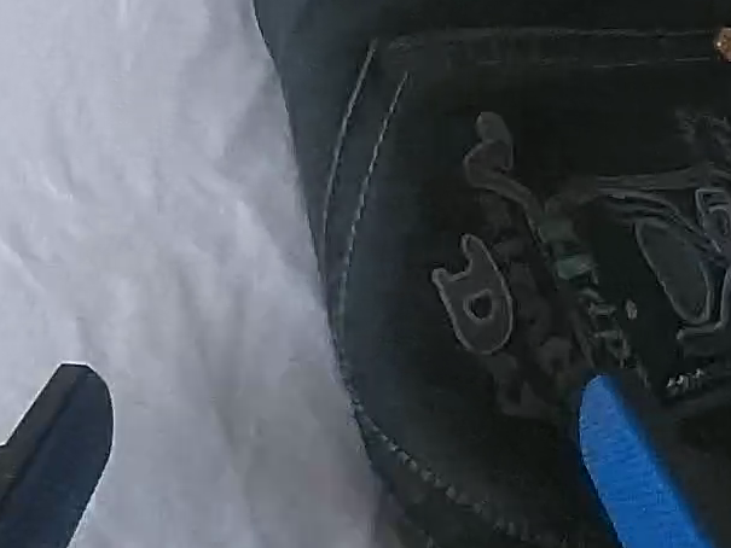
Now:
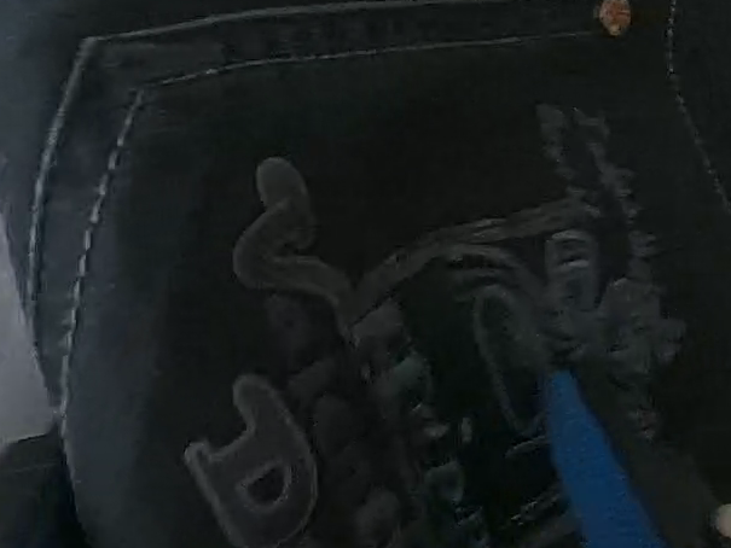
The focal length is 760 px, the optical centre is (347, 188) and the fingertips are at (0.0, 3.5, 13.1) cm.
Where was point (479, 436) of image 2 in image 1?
[643, 315]
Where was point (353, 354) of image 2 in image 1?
[539, 242]
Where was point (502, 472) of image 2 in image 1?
[658, 348]
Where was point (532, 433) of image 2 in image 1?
[694, 321]
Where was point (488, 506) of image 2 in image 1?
[648, 367]
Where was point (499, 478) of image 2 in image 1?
[655, 352]
